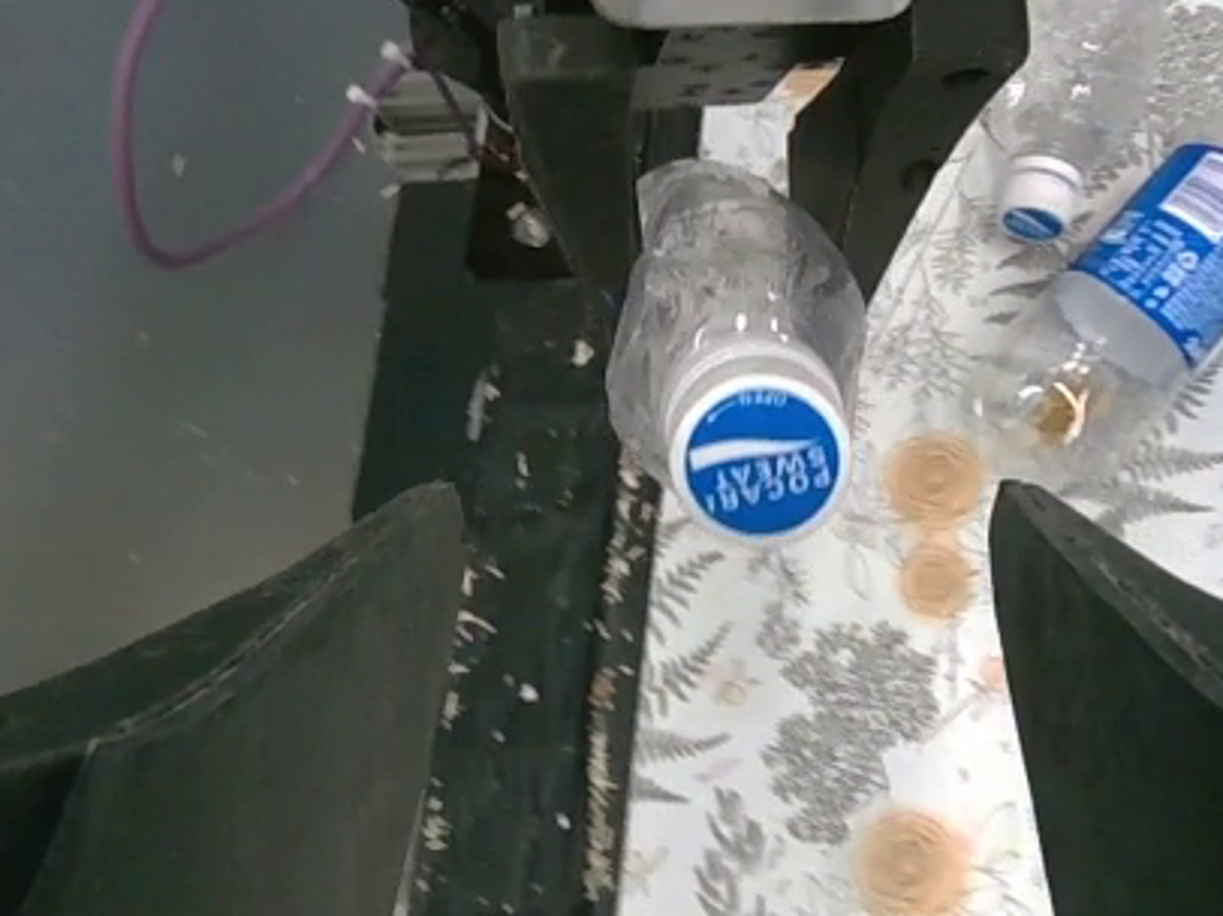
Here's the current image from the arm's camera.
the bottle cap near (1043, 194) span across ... 3cm.
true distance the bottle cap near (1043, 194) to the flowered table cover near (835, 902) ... 28cm.
